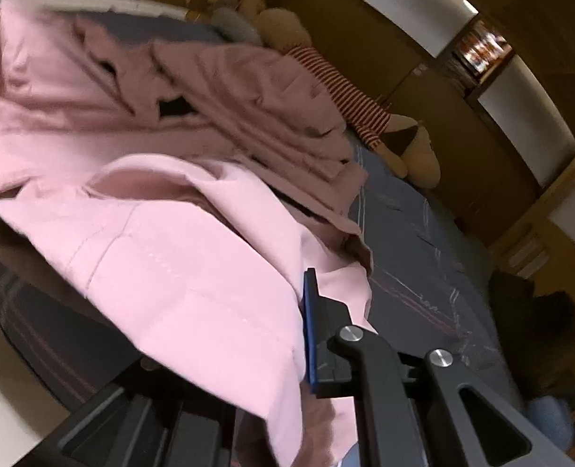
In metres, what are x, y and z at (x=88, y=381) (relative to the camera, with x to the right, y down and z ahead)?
(-0.134, 0.103, 0.144)

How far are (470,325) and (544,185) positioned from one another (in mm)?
1346

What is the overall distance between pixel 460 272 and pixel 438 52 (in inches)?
44.58

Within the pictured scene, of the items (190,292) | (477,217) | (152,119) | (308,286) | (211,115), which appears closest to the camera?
(190,292)

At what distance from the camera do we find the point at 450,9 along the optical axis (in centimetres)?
99.2

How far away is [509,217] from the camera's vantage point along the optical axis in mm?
1365

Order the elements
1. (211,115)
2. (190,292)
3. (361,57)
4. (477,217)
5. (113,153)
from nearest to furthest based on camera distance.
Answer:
1. (190,292)
2. (113,153)
3. (211,115)
4. (361,57)
5. (477,217)

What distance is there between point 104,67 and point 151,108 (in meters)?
0.106

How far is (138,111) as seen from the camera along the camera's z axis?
0.307 meters

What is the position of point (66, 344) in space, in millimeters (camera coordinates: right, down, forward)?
(-153, 81, 149)

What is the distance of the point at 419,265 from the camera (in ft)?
2.057

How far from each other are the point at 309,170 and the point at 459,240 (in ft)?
3.219

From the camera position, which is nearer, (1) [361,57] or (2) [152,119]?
(2) [152,119]

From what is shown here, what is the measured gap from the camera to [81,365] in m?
0.148

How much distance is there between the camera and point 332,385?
67mm

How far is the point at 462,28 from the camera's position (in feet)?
3.372

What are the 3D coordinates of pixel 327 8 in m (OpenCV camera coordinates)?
(0.195, -1.117, 1.130)

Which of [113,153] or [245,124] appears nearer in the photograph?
[113,153]

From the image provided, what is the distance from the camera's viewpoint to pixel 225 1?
3.012 ft

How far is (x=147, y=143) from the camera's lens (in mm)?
304

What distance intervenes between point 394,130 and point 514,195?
945 mm

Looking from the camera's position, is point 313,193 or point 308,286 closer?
point 308,286

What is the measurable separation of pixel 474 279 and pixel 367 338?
106.3cm
